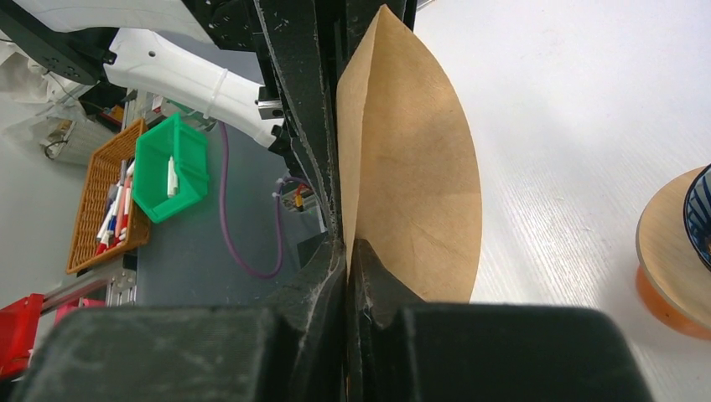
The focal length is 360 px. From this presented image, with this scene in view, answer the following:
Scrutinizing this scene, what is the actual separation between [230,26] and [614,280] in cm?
42.3

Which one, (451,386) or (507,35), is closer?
(451,386)

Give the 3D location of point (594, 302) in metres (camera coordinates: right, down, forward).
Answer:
(0.247, 0.106, 0.366)

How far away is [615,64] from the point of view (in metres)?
0.444

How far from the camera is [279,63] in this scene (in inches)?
5.41

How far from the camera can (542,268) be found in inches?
15.71

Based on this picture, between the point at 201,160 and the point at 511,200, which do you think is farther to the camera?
the point at 201,160

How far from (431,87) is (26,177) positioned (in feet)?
9.363

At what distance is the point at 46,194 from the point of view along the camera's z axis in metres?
2.223

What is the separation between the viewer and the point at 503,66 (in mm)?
514

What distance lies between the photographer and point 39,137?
225.9 centimetres

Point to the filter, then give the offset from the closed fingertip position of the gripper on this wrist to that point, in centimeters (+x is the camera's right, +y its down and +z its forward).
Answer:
(411, 185), offset (2.4, -2.3, -1.9)

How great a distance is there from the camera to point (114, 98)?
1.294m

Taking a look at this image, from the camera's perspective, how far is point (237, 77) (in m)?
0.431

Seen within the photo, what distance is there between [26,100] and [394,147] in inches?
63.82

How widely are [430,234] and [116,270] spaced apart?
0.783m

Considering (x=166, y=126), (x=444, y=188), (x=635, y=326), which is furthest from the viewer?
(x=166, y=126)

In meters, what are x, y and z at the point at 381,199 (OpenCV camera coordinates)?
(0.010, 0.000, 0.131)
